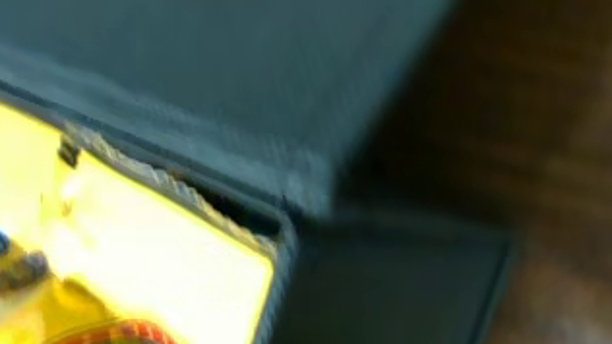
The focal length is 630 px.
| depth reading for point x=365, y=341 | 89 mm |
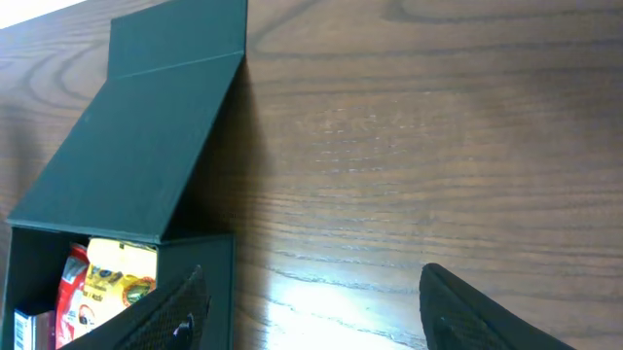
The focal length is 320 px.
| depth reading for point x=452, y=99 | 214 mm |
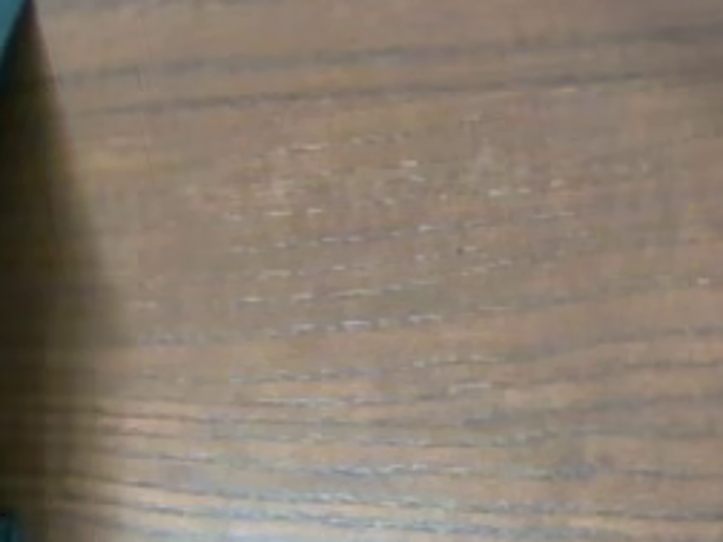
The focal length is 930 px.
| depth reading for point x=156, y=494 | 252 mm |
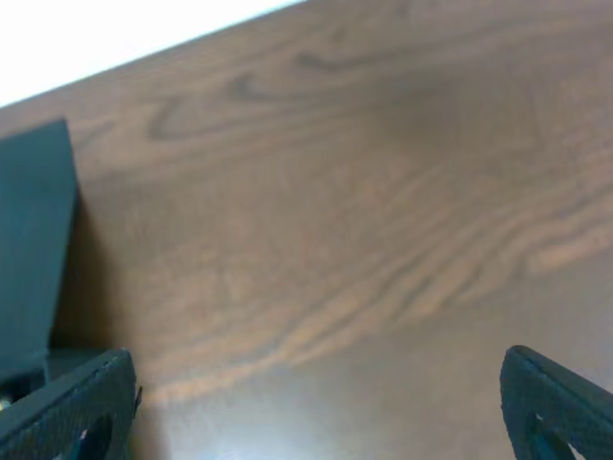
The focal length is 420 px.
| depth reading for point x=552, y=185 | 373 mm |
